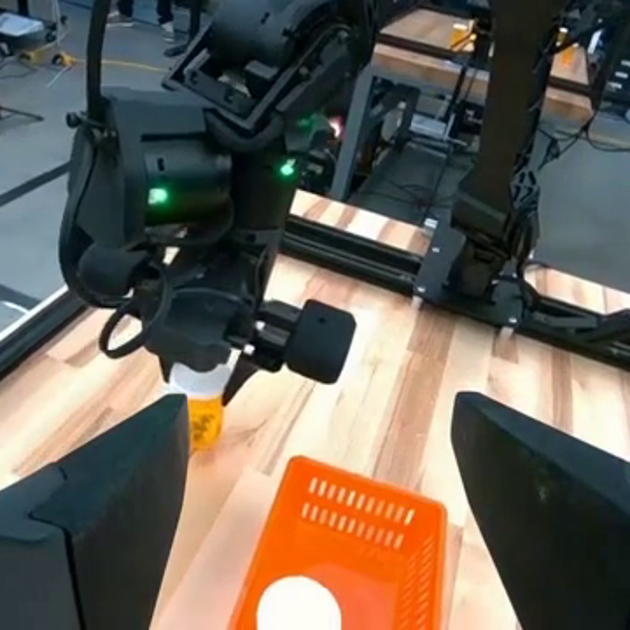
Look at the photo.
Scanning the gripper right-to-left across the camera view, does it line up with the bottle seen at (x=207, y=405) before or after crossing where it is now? After
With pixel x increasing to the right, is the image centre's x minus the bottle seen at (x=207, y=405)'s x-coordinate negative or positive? Positive
